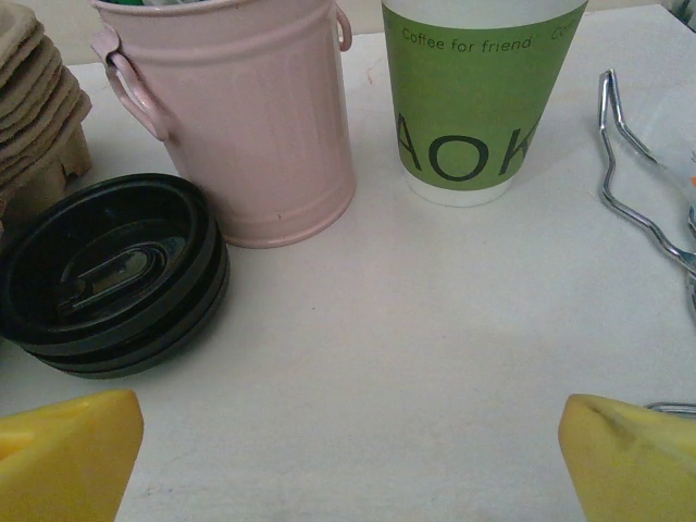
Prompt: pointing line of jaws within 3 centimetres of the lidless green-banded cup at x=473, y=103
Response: no

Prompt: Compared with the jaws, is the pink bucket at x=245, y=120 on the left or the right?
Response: left

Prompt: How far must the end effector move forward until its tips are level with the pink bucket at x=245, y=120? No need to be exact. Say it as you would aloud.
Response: ten centimetres

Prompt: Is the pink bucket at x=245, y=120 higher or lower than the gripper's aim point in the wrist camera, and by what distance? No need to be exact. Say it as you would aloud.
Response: up: five centimetres

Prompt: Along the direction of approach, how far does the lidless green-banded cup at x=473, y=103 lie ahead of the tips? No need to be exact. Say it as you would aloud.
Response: eleven centimetres

